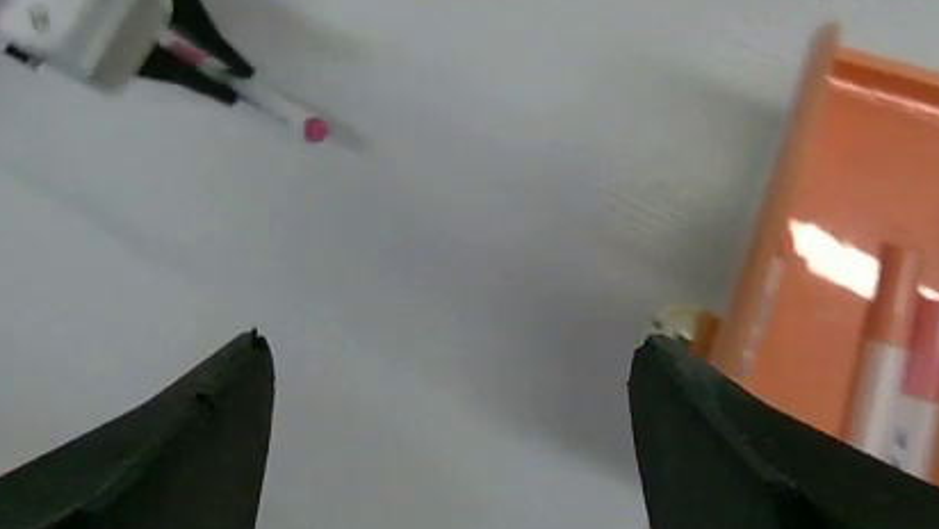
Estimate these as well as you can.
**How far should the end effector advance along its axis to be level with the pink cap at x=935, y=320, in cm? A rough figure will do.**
7

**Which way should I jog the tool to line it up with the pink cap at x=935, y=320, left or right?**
right

